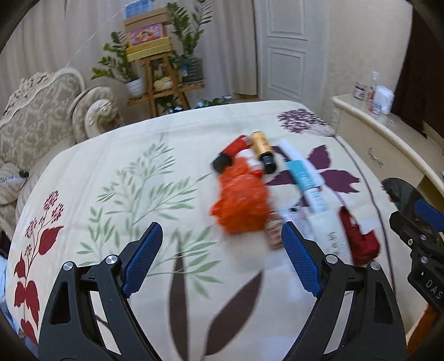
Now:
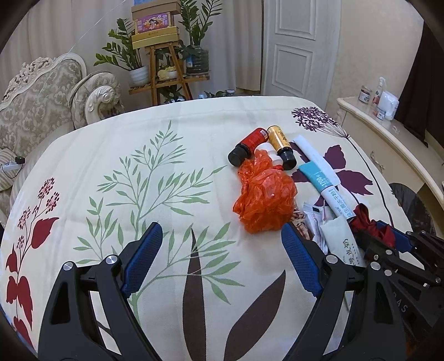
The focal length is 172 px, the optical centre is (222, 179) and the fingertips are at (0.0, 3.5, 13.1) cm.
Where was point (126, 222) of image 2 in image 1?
[122, 227]
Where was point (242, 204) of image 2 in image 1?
[219, 208]
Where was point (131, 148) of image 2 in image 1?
[127, 160]
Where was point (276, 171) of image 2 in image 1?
[249, 176]
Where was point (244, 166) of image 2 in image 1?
[224, 172]
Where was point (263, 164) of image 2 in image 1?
[240, 170]
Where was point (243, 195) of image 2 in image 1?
[221, 200]
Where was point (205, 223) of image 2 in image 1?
[190, 227]
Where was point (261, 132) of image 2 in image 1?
[243, 139]
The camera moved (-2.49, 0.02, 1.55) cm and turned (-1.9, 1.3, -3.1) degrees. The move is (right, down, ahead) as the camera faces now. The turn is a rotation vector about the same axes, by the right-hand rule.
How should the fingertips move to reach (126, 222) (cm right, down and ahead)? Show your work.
Match in image 1: (122, 227)
Lens distortion: too large to triangulate
Depth by eye ≈ 15.8 cm
Right of the camera ≈ -10.2 cm
Down from the camera ≈ 4.5 cm
Offset = (right, down, depth) − fingertips = (-10.2, 4.5, 15.8) − (0.0, 3.5, 13.1) = (-10.2, 1.0, 2.7) cm
If I closed now, would that point be between the fingertips? no
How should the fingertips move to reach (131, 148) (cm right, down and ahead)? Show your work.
Match in image 1: (127, 160)
Lens distortion: too large to triangulate
Depth by eye ≈ 24.6 cm
Right of the camera ≈ -14.7 cm
Down from the camera ≈ -5.0 cm
Offset = (right, down, depth) − fingertips = (-14.7, -5.0, 24.6) − (0.0, 3.5, 13.1) = (-14.7, -8.5, 11.5) cm
If I closed now, would that point be between the fingertips? no
